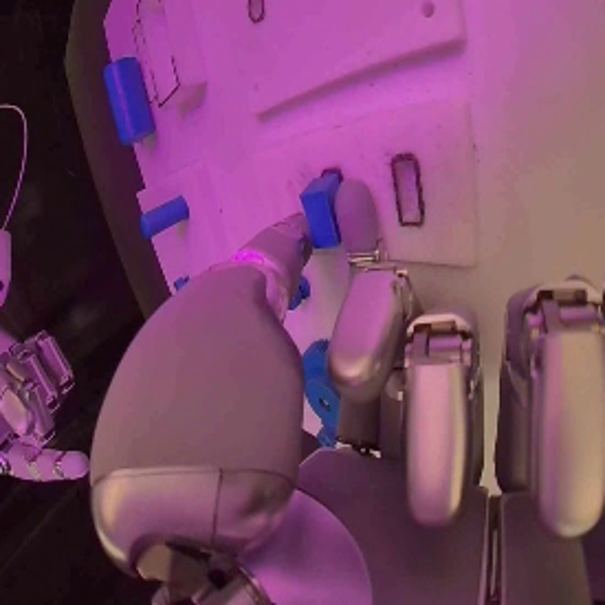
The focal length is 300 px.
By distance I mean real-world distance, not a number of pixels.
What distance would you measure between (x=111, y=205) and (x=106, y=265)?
60.2cm

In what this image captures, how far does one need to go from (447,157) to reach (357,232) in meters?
0.042

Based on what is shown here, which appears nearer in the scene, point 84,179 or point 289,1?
point 289,1

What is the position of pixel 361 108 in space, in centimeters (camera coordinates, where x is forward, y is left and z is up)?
(11.2, -2.4, 6.5)

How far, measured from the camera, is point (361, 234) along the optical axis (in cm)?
11.7

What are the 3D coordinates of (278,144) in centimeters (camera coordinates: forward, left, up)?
(14.5, 1.3, 6.5)

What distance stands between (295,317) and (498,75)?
171 mm

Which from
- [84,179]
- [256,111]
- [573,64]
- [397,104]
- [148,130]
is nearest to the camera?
[573,64]

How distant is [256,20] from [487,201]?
0.123 m

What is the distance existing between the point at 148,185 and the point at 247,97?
0.207 metres

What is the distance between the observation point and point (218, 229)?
224 millimetres

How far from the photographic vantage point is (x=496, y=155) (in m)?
0.086

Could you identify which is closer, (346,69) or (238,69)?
(346,69)

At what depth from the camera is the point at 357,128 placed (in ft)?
0.365

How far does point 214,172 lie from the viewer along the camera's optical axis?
0.203 metres

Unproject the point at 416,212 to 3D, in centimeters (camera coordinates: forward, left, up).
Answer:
(11.0, -4.5, 2.9)

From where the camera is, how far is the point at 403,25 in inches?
3.17

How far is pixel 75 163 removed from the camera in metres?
0.811

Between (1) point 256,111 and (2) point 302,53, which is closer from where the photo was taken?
(2) point 302,53

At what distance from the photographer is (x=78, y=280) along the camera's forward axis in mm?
917

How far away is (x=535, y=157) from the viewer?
0.250ft

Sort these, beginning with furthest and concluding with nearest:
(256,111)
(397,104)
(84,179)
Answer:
(84,179)
(256,111)
(397,104)

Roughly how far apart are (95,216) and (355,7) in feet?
3.571
